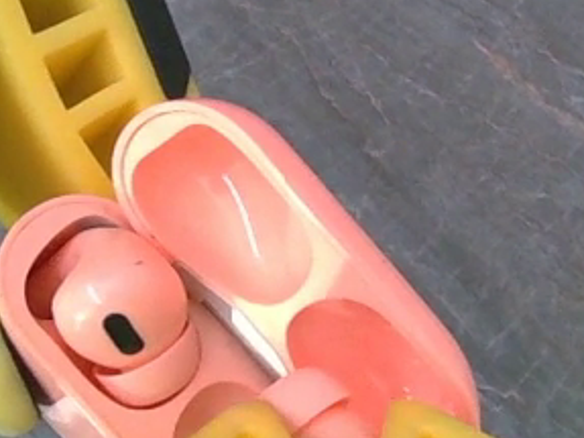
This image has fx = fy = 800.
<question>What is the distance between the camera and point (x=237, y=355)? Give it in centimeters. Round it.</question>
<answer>11</answer>
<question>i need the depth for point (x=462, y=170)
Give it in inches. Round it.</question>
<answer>17</answer>
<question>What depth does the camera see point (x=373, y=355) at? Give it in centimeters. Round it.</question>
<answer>10</answer>
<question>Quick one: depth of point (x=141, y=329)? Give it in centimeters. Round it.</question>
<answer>10</answer>
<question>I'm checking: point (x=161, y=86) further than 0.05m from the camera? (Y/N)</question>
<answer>Y</answer>
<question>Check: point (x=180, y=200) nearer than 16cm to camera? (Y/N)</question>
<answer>Y</answer>
